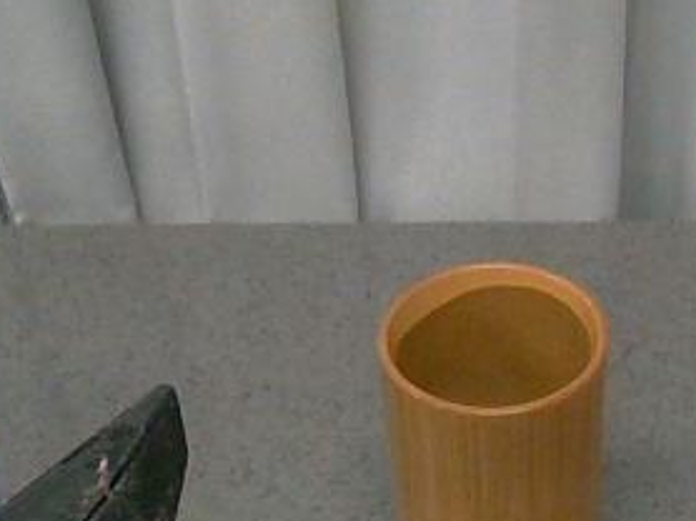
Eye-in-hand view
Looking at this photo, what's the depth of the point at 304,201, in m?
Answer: Roughly 0.647 m from the viewpoint.
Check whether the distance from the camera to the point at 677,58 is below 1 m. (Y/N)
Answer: Y.
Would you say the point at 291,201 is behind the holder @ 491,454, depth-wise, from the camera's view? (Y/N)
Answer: Y.
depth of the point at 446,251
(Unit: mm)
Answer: Estimated at 612 mm.
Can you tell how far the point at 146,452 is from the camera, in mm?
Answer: 95 mm or so.
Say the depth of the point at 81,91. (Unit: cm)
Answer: Looks like 61.7 cm.
